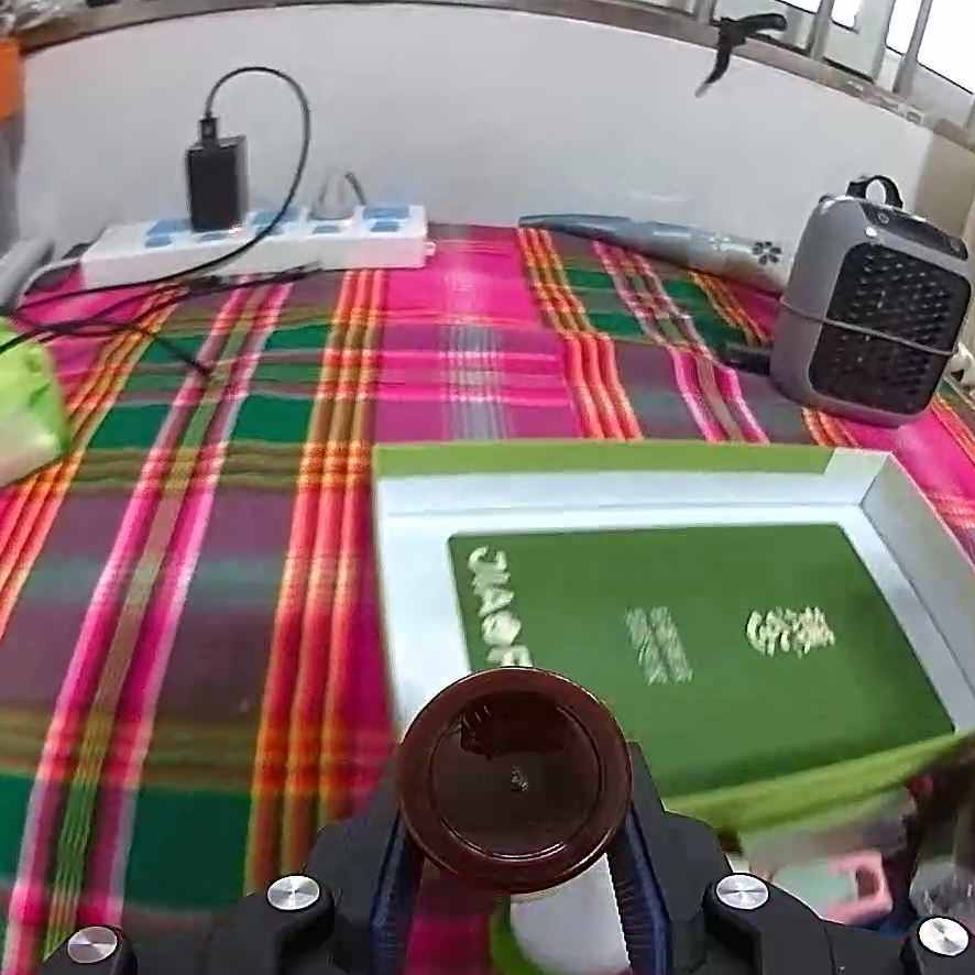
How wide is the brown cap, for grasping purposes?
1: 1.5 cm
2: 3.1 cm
2
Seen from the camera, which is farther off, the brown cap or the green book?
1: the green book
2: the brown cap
1
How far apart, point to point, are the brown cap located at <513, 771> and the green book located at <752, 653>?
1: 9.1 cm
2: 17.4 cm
2
